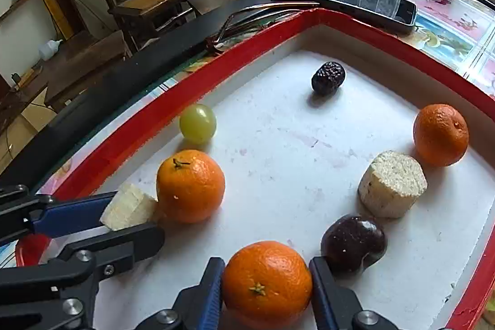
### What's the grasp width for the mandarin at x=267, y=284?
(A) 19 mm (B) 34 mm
(B) 34 mm

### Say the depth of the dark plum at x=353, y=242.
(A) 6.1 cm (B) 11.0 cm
(B) 11.0 cm

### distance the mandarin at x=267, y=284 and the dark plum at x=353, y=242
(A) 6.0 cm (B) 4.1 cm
(B) 4.1 cm

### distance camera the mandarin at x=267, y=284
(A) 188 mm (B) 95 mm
(B) 95 mm

